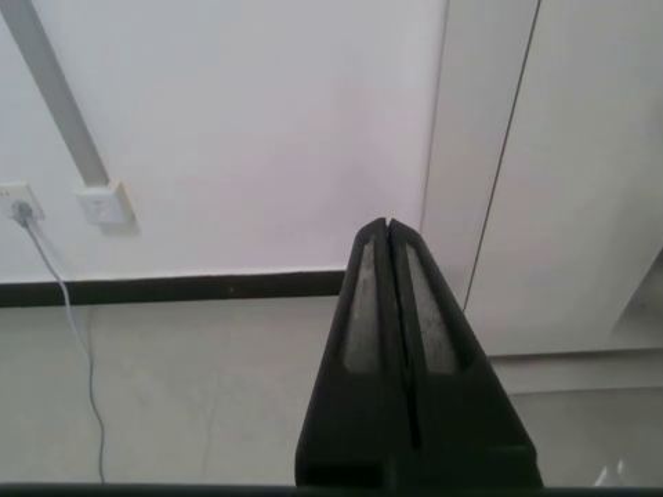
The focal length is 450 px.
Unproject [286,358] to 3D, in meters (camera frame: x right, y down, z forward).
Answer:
(-0.077, 0.190, 0.783)

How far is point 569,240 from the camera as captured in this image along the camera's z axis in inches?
19.42

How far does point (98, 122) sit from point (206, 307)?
14.46 inches

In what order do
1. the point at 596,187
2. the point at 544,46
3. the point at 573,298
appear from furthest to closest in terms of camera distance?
the point at 573,298, the point at 596,187, the point at 544,46

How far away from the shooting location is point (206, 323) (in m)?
0.830

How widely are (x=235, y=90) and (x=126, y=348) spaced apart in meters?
0.489

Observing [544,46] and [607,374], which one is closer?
[544,46]

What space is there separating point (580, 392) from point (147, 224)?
0.777m

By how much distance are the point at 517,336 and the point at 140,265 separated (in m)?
0.637

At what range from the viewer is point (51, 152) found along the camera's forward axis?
67.2 cm

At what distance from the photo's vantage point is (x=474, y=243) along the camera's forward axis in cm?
50.1

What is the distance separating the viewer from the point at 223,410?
726mm

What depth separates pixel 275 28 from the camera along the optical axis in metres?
0.576

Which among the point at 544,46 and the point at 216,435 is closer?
the point at 544,46

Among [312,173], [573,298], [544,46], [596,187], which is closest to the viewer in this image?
[544,46]

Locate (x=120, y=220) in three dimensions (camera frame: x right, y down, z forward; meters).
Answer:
(-0.333, -0.045, 0.727)

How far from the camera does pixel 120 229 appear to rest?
2.505ft

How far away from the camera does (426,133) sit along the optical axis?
26.04 inches

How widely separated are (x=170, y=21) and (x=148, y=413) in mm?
576

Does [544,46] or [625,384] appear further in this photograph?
[625,384]

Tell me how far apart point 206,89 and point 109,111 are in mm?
141

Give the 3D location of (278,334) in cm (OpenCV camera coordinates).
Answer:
(-9.5, 15.4, 81.1)

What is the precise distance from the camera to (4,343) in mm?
820
